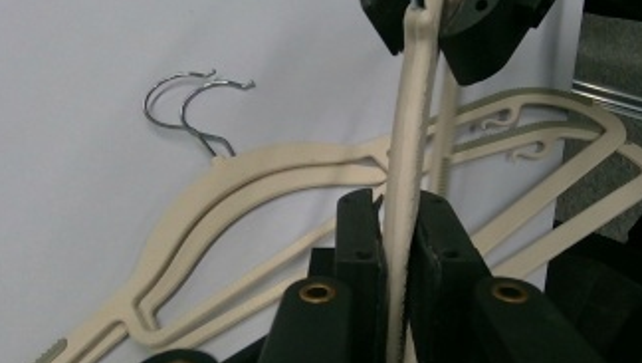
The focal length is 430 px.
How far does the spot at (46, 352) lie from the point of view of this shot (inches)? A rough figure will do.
8 in

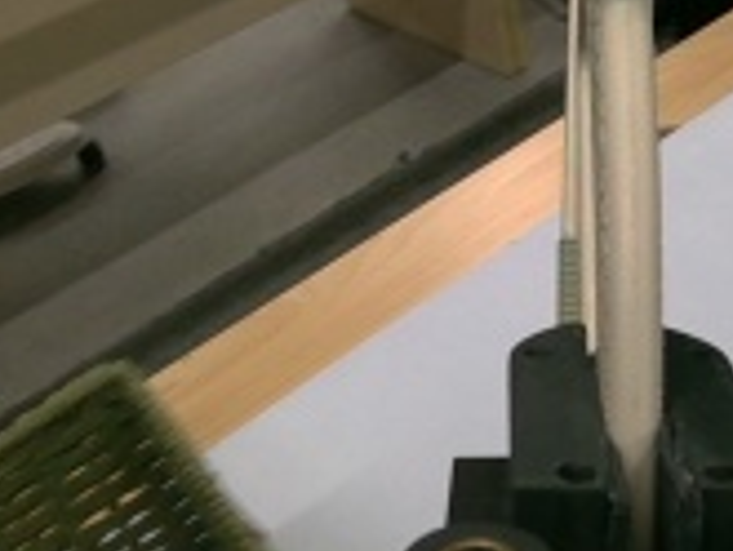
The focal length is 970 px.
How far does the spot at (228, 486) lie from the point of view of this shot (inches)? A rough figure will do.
18 in

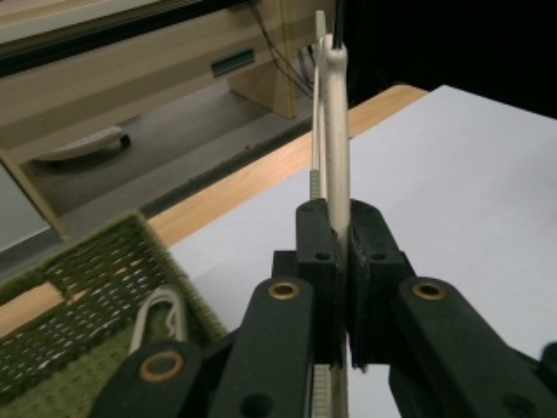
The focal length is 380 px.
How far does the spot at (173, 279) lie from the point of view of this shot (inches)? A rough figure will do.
14 in

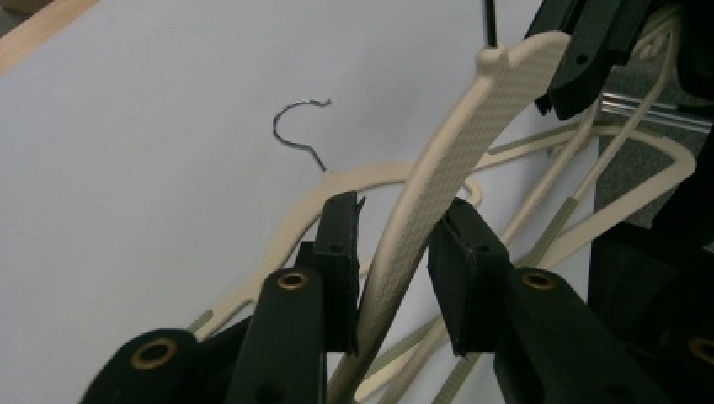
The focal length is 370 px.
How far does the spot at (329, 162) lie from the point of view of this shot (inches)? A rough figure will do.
10 in

